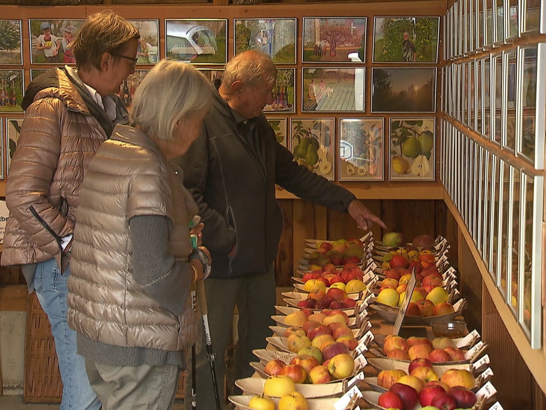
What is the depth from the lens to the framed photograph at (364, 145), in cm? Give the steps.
Opposite edges: (361, 118), (361, 181)
Actual size across the view: about 38.1 cm
Apparent size = 181 - 118 = 63 px
Focal length: about 850 px
Depth = focal length * actual size / apparent size = 850 * 38.1 / 63 = 514.0 cm
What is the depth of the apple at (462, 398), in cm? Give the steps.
Opposite edges: (448, 393), (475, 393)
Actual size across the view: about 7.2 cm
Apparent size = 475 - 448 = 27 px
Depth = focal length * actual size / apparent size = 850 * 7.2 / 27 = 226.7 cm
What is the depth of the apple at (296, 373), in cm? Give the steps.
Opposite edges: (283, 367), (309, 382)
Actual size across the view: about 9.1 cm
Apparent size = sqrt((309 - 283)^2 + (382 - 367)^2) = 30 px
Depth = focal length * actual size / apparent size = 850 * 9.1 / 30 = 257.8 cm
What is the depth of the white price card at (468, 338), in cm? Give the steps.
Opposite edges: (456, 346), (480, 335)
Actual size across the view: about 8.8 cm
Apparent size = sqrt((480 - 456)^2 + (346 - 335)^2) = 26 px
Depth = focal length * actual size / apparent size = 850 * 8.8 / 26 = 287.7 cm
